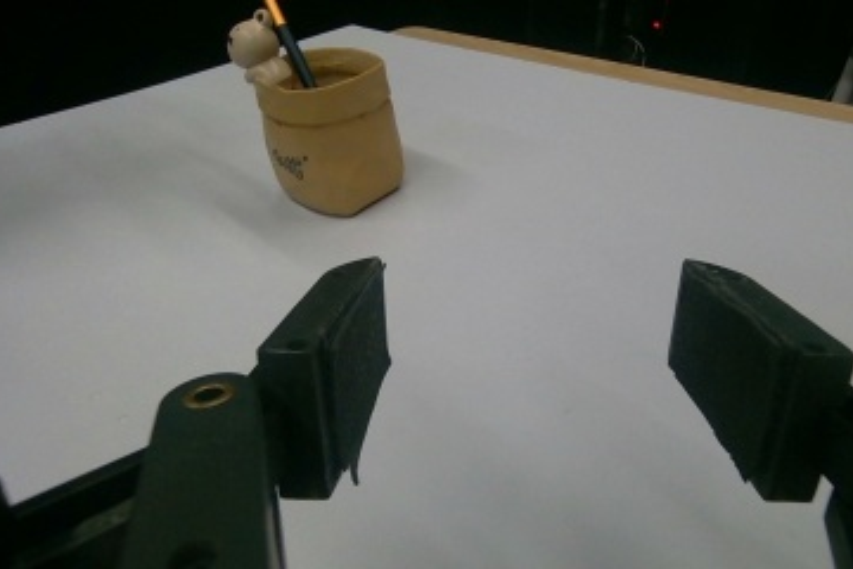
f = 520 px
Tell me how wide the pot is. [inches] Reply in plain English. To grasp the pot, the gripper must open about 3.0 in.
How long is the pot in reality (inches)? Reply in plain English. Physically, the pot is about 4.2 in in length.
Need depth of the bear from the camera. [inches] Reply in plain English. Along the camera's viewing axis, the bear is 10.7 in out.
